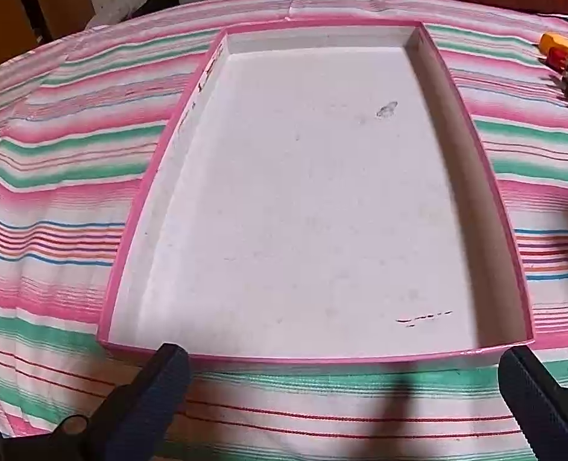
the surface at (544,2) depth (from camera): 13.8 in
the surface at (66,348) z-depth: 7.0 in
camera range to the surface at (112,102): 12.8 in
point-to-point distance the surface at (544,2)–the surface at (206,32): 18.1 in
